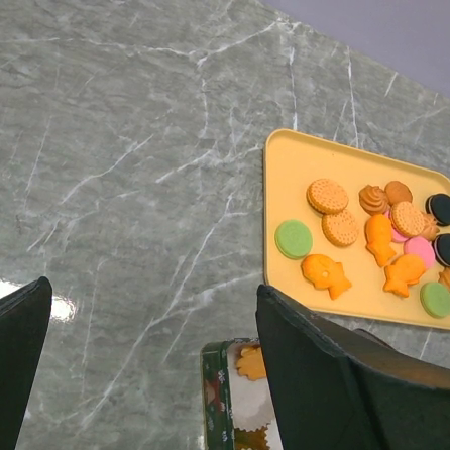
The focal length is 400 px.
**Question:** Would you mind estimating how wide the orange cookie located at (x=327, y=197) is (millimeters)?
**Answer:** roughly 46 millimeters

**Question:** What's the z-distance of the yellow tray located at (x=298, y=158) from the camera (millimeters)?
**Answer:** roughly 492 millimeters

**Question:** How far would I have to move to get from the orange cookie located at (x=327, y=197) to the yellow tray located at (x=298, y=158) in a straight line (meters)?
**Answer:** roughly 0.064 meters

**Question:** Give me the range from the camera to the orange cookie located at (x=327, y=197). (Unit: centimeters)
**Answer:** roughly 46.5 centimeters

